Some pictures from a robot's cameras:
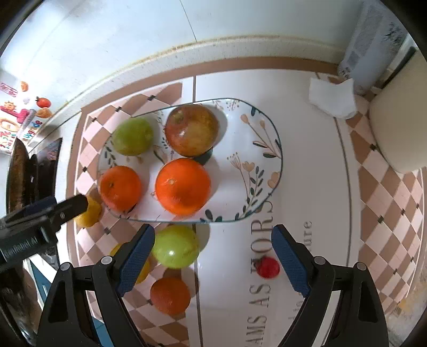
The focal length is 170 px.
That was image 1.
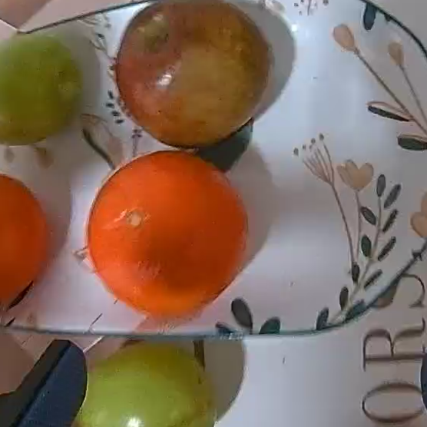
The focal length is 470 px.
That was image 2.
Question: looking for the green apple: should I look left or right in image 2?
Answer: left

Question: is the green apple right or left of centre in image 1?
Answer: left

